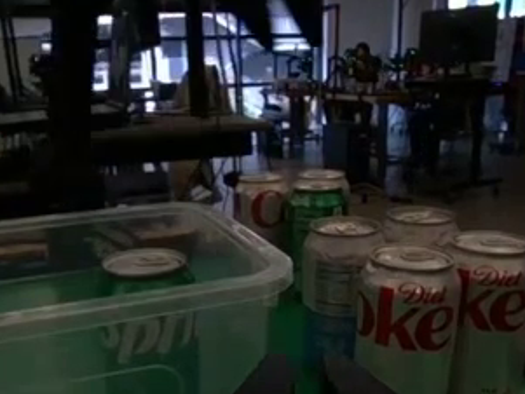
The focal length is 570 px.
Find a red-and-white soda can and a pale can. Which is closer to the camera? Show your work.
Red-and-white soda can: at (410, 278), depth ≈ 34.7 cm
Pale can: at (262, 189), depth ≈ 64.3 cm
Compare the depths: 34.7 < 64.3
Answer: red-and-white soda can
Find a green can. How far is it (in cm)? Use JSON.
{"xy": [150, 344], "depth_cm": 26.5}
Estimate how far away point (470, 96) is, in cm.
403.7
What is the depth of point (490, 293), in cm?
36.7
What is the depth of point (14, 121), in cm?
106.1
